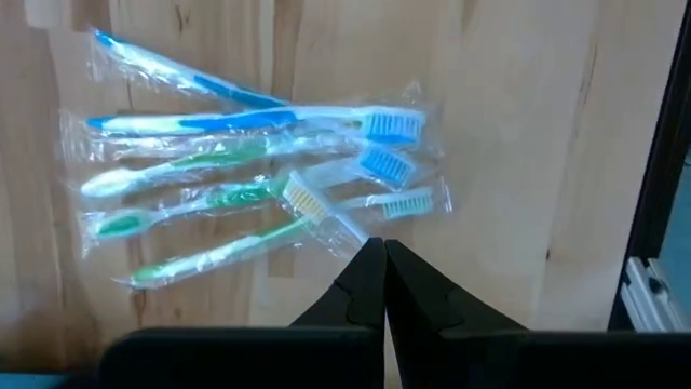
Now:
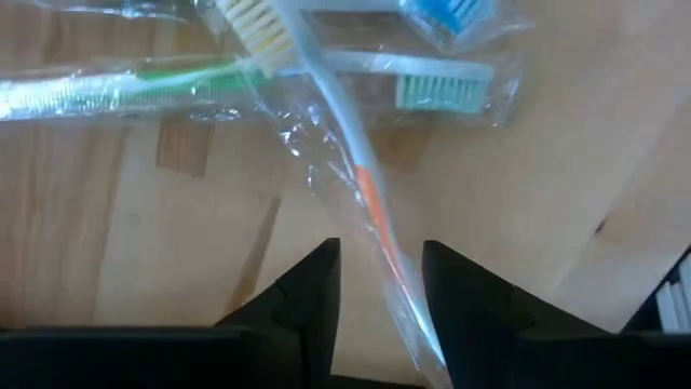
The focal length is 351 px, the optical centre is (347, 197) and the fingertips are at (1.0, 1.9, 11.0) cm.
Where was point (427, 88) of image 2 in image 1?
[397, 207]
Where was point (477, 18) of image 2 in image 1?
[408, 174]
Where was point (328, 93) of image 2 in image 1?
[345, 222]
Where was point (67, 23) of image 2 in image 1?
[222, 220]
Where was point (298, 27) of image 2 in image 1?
[325, 197]
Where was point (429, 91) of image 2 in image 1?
[399, 208]
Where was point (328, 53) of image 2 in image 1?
[339, 203]
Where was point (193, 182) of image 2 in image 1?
[288, 281]
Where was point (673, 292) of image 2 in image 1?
[629, 290]
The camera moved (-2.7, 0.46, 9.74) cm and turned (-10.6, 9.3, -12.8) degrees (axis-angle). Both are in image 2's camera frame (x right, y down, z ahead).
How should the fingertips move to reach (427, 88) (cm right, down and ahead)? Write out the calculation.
Same point in image 1: (397, 207)
Lens distortion: small
With the camera's turn undone = (397, 207) rotated by (10.6, -9.3, 12.8) degrees = (344, 147)
Shift in x = 344 - 427 = -83 px
Pixels from centre = 344 - 347 = -3 px
Depth = (focal length * move right - pixels from centre * move ahead) / shift = (351 * (-2.7) - (-3) * 9.74) / (-83) = (-947.7 - (-29.22)) / (-83) = -918.48 / (-83) = 11.1 cm
Right of the camera = (x - centre x) * depth / focal length = (427 - 347) * 11.1 / 351 = 2.5 cm
Down from the camera = (y - centre y) * depth / focal length = (88 - 197) * 11.1 / 351 = -3.4 cm
From the fingertips = (right, down, depth) - fingertips = (2.5, -3.4, 11.1) - (1.0, 1.9, 11.0) = (1.5, -5.3, 0.1) cm
Would the fingertips close on that exact spot? no
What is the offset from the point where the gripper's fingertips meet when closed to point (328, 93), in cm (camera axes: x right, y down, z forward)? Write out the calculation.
Same point in image 1: (345, 222)
Lens distortion: small
With the camera's turn undone = (345, 222) rotated by (10.6, -9.3, 12.8) degrees = (289, 150)
Shift in y = 150 - 93 = 57 px
Pixels from centre = 150 - 197 = -47 px
Depth = (focal length * move down - pixels from centre * move ahead) / shift = (351 * 0.46 - (-47) * 9.74) / 57 = (161.46 - (-457.78)) / 57 = 619.24 / 57 = 10.9 cm
Right of the camera = (x - centre x) * depth / focal length = (328 - 347) * 10.9 / 351 = -0.6 cm
Down from the camera = (y - centre y) * depth / focal length = (93 - 197) * 10.9 / 351 = -3.2 cm
From the fingertips = (right, down, depth) - fingertips = (-0.6, -3.2, 10.9) - (1.0, 1.9, 11.0) = (-1.6, -5.1, -0.1) cm
Would the fingertips close on that exact spot? no
